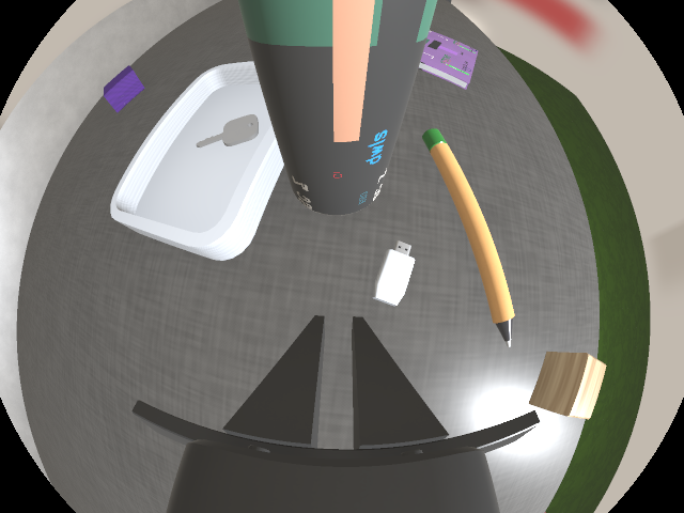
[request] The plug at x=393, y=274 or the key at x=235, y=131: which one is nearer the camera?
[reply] the plug
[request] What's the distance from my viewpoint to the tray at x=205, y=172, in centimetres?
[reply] 12.7 cm
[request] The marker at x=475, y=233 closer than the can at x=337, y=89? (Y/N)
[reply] N
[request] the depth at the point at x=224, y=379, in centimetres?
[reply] 9.8 cm
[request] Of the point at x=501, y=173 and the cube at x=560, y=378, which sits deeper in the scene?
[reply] the point at x=501, y=173
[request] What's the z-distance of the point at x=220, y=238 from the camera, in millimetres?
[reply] 93 mm
